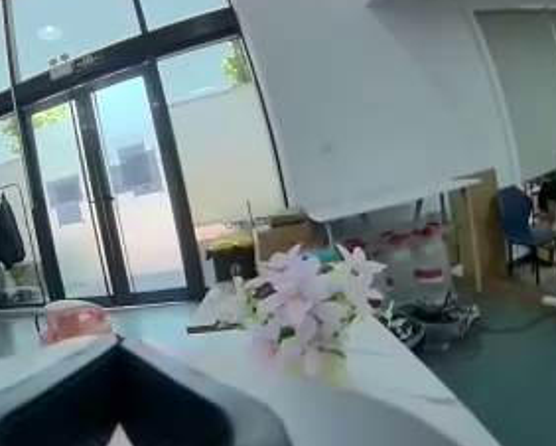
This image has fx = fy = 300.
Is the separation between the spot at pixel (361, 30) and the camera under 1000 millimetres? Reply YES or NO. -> NO
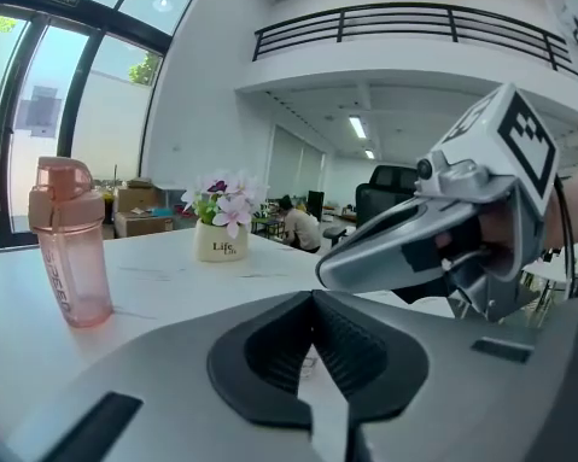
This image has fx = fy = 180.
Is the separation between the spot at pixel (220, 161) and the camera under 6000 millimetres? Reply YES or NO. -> YES
